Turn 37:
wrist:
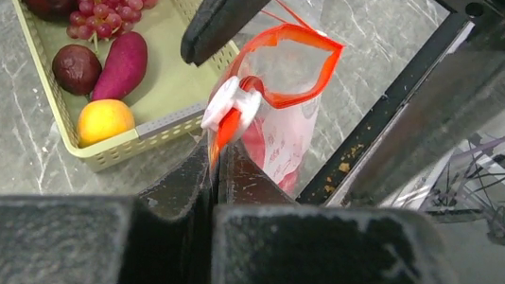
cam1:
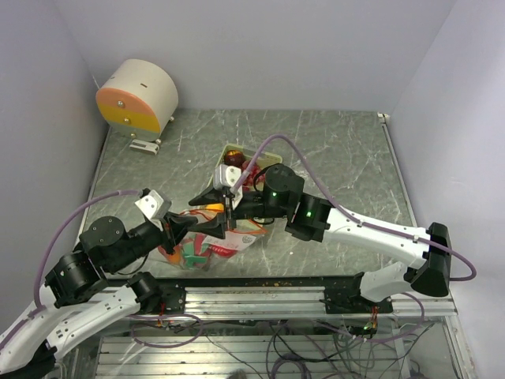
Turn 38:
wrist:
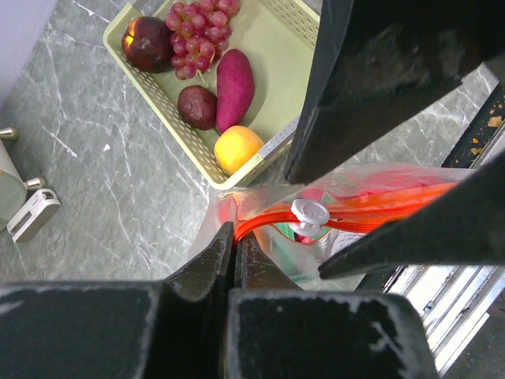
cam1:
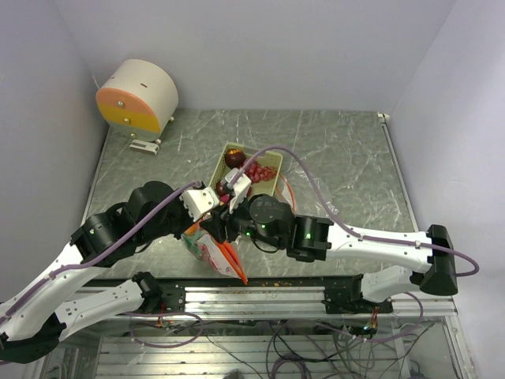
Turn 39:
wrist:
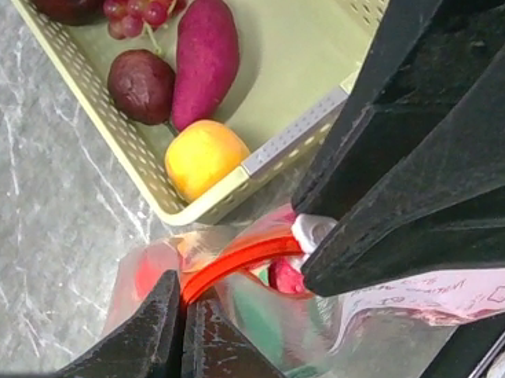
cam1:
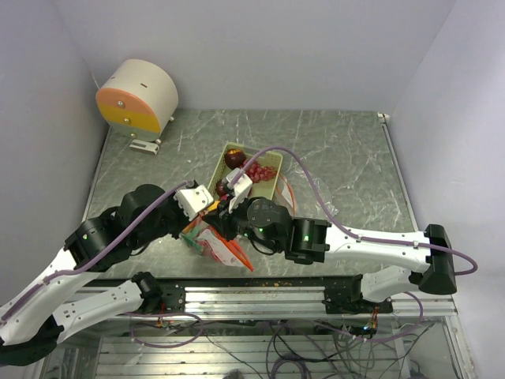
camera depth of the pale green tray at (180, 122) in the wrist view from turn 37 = 39.0 cm
